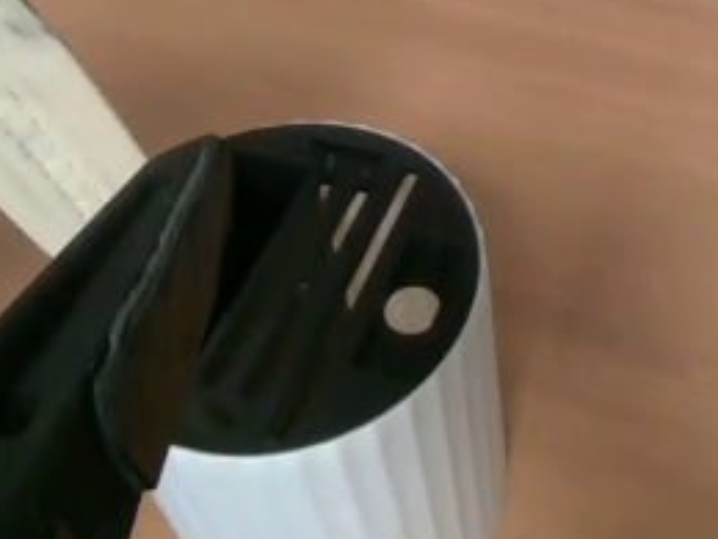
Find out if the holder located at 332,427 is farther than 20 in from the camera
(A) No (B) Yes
(A)
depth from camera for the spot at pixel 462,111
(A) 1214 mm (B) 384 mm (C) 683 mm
(C)
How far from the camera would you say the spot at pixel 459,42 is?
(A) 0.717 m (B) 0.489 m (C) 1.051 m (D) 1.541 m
(A)
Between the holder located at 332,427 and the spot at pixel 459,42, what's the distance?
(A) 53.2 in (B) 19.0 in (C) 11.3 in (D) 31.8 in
(B)
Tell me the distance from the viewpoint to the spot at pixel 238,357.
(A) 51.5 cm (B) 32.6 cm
(B)
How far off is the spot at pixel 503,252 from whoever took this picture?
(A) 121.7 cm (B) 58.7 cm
(B)
